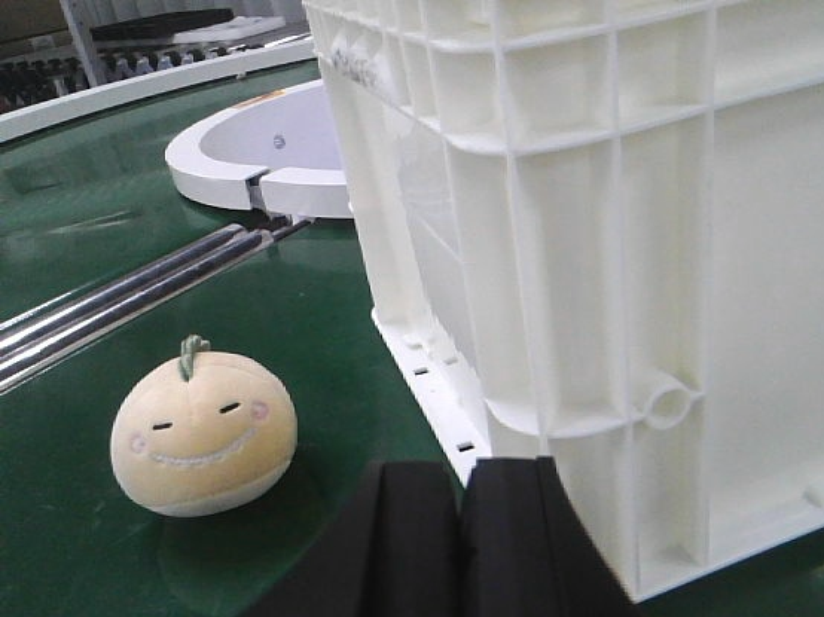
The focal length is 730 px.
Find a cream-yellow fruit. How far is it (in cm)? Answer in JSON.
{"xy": [200, 445], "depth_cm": 31.6}
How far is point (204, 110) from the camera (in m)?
1.267
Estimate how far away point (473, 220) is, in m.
0.208
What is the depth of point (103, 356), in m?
0.515
